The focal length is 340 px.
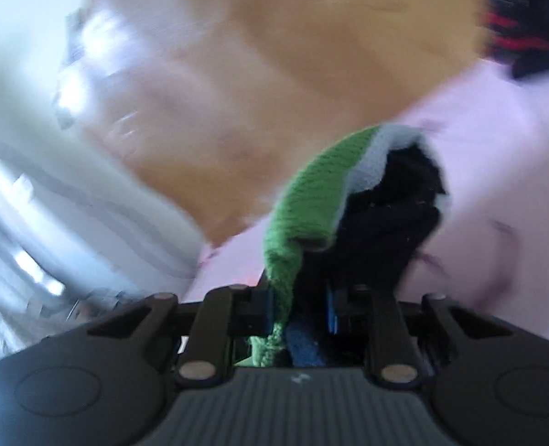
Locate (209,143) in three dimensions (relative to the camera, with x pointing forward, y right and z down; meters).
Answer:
(0.548, -0.109, -0.131)

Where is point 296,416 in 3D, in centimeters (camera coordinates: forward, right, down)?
(4.8, 0.3, 3.1)

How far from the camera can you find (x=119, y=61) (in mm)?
482

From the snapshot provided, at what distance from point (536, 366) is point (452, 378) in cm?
1.9

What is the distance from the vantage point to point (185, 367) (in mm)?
62

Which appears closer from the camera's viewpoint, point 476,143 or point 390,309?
point 390,309

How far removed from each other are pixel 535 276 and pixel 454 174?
5.95 inches

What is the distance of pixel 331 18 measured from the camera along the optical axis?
409 millimetres

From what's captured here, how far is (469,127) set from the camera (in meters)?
0.308

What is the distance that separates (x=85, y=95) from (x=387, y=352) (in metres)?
0.682

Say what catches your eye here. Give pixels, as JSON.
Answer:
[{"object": "green garment", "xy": [306, 200]}]

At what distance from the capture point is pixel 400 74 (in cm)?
44.4

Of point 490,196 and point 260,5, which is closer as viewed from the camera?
point 490,196

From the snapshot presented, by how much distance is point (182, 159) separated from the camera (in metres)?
0.577

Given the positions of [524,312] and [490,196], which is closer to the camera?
[524,312]

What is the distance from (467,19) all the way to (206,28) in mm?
382

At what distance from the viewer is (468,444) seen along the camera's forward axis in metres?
0.037

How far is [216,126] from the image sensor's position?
529mm
